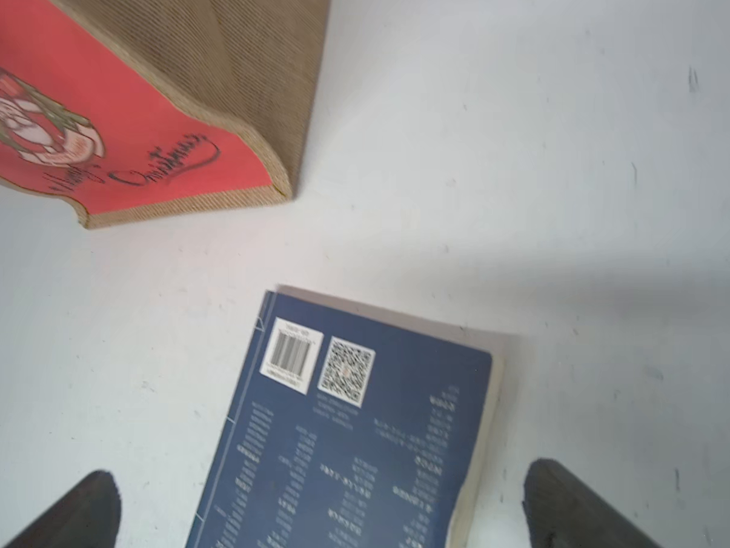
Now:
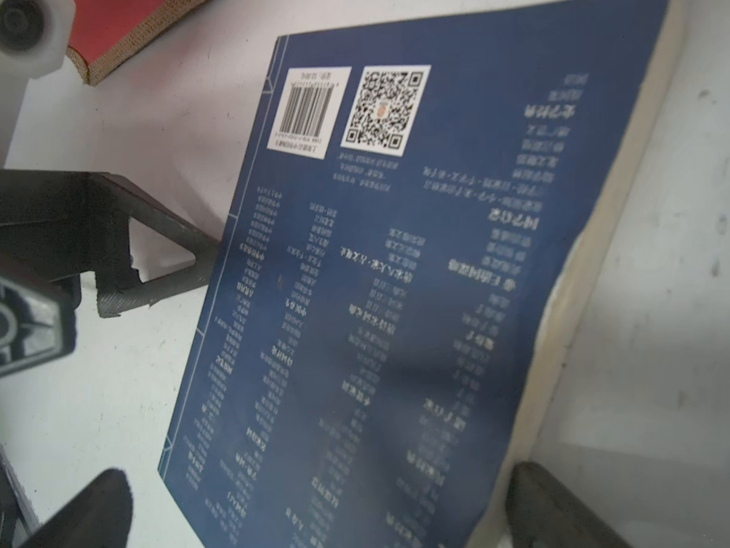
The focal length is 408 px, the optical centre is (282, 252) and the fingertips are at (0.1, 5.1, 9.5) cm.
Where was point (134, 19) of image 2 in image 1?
[142, 201]
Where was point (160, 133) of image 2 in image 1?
[157, 297]
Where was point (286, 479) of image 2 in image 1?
out of view
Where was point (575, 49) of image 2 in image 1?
[452, 371]
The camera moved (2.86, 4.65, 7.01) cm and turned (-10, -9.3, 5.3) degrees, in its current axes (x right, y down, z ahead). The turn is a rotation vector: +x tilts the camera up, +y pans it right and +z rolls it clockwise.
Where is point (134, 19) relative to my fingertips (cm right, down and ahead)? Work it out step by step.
Match in image 1: (142, 201)
Lens distortion: small, but non-square pixels can throw off triangulation
Depth ~ 23.2 cm
Right of the camera ~ -8.5 cm
Down from the camera ~ -12.4 cm
Offset = (right, down, depth) - fingertips = (-8.5, -12.4, 23.2) - (0.1, 5.1, 9.5) = (-8.6, -17.5, 13.7) cm
Between the fingers? no
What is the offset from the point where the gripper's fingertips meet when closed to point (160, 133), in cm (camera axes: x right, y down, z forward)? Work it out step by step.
Match in image 1: (157, 297)
Lens distortion: small, but non-square pixels can throw off triangulation
Depth ~ 22.7 cm
Right of the camera ~ -6.8 cm
Down from the camera ~ -6.2 cm
Offset = (right, down, depth) - fingertips = (-6.8, -6.2, 22.7) - (0.1, 5.1, 9.5) = (-6.9, -11.3, 13.2) cm
Between the fingers? no
